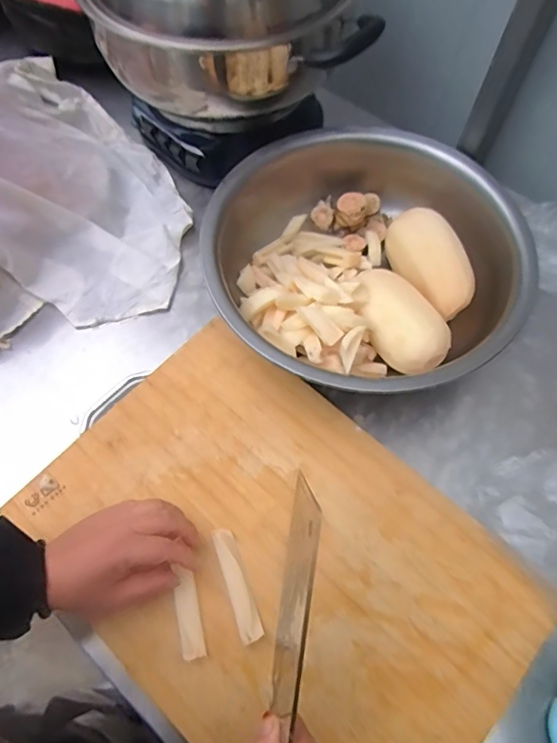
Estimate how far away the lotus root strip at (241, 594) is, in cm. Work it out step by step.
Edge pixels: (220, 528), (254, 642)
True span ≈ 11.3 cm
Span in pixels = √((254 - 220)² + (642 - 528)²) = 119 px
Focal length ≈ 500 px
Distance from the camera = focal length · true span / span in pixels = 500 · 11.3 / 119 = 47.5 cm
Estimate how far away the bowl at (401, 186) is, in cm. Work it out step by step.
Edge pixels: (200, 259), (538, 259)
True span ≈ 40.5 cm
Span in pixels = 538 - 200 = 338 px
Distance from the camera = focal length · true span / span in pixels = 500 · 40.5 / 338 = 59.9 cm
